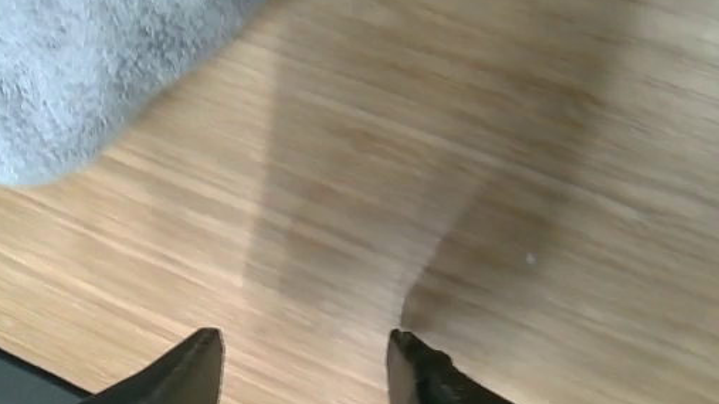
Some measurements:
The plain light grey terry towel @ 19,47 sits 9.4 centimeters from the gripper's fingertips.
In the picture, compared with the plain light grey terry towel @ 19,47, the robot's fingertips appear lower.
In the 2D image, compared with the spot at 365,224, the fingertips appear lower.
